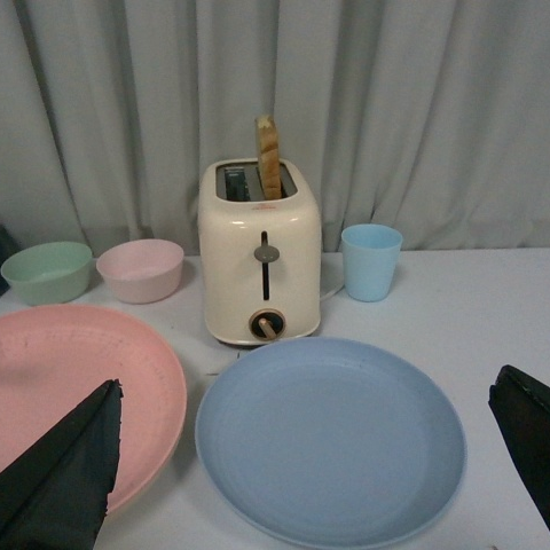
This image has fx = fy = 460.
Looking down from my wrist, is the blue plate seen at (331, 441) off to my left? no
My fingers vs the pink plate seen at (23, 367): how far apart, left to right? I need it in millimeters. 241mm to the left to line up with the pink plate seen at (23, 367).
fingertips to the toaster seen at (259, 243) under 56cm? yes
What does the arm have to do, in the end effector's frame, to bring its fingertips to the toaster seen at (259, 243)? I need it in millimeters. In the end effector's own frame, reaching the toaster seen at (259, 243) takes a move of 1mm to the left, 126mm down and 336mm forward.
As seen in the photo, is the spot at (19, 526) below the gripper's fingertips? Yes.
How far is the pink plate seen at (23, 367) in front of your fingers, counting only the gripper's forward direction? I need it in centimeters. About 27.9cm along the axis.
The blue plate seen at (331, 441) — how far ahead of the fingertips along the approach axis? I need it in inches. 7.8in along the approach axis.
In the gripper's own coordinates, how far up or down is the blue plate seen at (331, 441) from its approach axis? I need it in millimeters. The up/down move of the end effector in its own frame that lines it up with the blue plate seen at (331, 441) is 253mm down.
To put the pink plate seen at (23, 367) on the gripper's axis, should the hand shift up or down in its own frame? In the gripper's own frame, pointing straight at the pink plate seen at (23, 367) requires the gripper to move down.
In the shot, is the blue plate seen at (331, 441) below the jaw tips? Yes.
